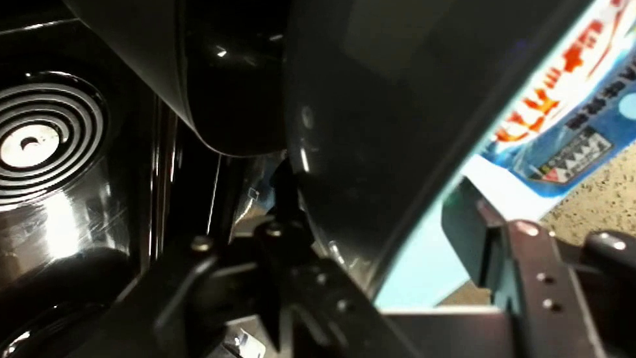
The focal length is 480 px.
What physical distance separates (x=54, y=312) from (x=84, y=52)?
446mm

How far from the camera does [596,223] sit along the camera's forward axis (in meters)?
0.39

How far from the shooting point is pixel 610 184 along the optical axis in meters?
0.37

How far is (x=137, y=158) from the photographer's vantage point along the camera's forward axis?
57.9 centimetres

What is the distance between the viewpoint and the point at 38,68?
0.41m

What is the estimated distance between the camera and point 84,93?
0.45m

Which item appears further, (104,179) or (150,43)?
(104,179)

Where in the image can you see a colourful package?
(580, 99)

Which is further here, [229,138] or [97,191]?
[97,191]

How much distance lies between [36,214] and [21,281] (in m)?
0.13

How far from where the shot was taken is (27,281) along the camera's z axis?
0.60m

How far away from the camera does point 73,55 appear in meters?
0.42

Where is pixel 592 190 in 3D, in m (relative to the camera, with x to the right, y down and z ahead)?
(0.210, 0.008, 0.380)

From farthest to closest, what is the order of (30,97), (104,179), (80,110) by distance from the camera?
(104,179) > (80,110) > (30,97)

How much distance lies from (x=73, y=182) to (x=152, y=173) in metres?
0.11

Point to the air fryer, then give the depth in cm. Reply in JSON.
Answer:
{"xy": [130, 8], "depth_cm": 21.2}

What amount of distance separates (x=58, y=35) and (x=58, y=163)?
149 mm

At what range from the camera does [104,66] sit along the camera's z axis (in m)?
0.45

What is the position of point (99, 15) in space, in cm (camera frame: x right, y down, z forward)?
(-11.9, -8.9, 24.9)
